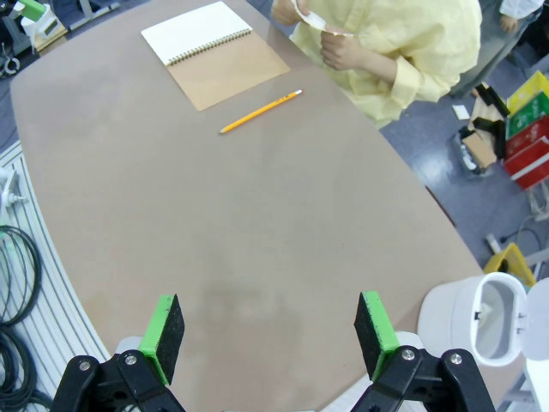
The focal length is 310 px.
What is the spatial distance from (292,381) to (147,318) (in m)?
0.226

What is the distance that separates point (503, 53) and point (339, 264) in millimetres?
1898

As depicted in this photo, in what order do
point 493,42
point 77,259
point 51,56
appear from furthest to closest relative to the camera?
point 493,42
point 51,56
point 77,259

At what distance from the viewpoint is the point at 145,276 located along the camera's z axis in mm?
423

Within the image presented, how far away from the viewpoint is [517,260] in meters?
1.358

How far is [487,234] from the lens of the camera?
5.215ft

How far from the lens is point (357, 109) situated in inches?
22.47

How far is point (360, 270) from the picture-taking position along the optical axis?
0.471m

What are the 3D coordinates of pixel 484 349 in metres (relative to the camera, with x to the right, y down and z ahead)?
(0.344, 0.224, 0.399)

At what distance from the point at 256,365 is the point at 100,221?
320mm

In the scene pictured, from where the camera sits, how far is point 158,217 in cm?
45.3

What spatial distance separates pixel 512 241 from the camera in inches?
63.29

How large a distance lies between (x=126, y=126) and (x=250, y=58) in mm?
277

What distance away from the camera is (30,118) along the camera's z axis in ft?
1.544

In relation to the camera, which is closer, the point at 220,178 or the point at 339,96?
the point at 220,178

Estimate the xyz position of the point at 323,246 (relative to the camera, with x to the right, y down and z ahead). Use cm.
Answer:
(7.4, 5.1, 47.5)

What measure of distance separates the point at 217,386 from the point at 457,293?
364mm

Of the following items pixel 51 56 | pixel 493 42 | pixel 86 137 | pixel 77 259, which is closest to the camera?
pixel 77 259

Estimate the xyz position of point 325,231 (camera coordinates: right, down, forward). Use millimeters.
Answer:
(78, 27, 483)

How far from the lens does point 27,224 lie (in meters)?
0.540

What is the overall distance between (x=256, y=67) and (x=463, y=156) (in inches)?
62.61

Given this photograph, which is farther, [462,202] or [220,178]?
[462,202]

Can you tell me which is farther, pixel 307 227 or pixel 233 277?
pixel 307 227
